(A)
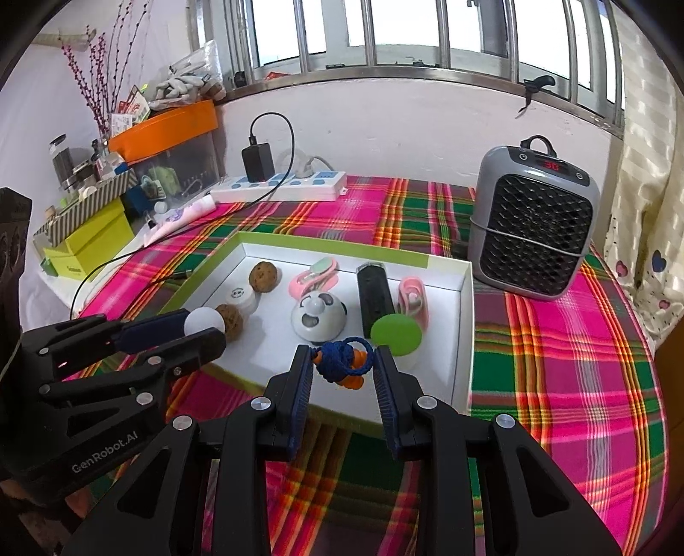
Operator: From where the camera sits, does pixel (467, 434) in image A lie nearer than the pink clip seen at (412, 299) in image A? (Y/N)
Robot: Y
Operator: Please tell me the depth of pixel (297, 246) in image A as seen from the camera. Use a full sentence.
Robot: Pixel (297, 246) in image A sits 25.5 cm from the camera.
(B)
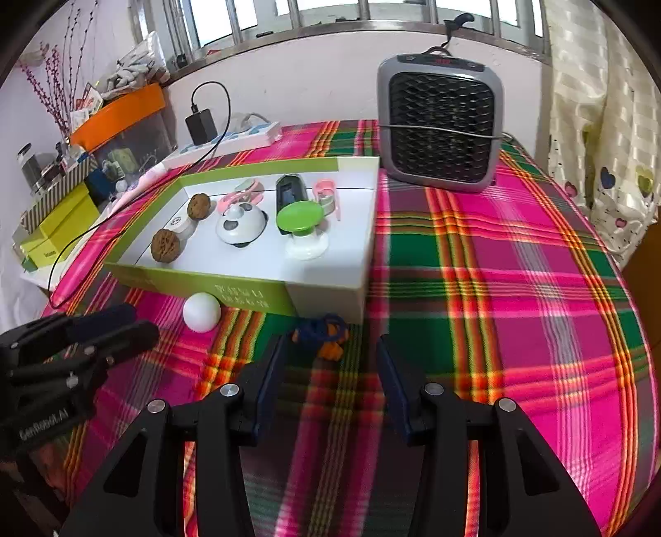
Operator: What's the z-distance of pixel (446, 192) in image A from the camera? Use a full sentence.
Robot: The distance from the camera to pixel (446, 192) in image A is 39.7 cm.
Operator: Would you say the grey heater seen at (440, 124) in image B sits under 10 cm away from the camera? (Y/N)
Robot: N
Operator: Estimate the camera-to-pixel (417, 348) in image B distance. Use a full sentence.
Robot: The z-distance from the camera to pixel (417, 348) in image B is 12.8 cm.
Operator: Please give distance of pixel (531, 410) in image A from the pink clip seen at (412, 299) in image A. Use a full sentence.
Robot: A string stretched from pixel (531, 410) in image A to the pink clip seen at (412, 299) in image A would measure 12.9 cm.
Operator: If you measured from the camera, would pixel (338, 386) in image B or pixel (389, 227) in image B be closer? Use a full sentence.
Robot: Of pixel (338, 386) in image B and pixel (389, 227) in image B, the lower depth value goes to pixel (338, 386) in image B.
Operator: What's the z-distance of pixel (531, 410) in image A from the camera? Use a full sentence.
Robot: Pixel (531, 410) in image A sits 13.4 cm from the camera.
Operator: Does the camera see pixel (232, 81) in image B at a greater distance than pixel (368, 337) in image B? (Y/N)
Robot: Y
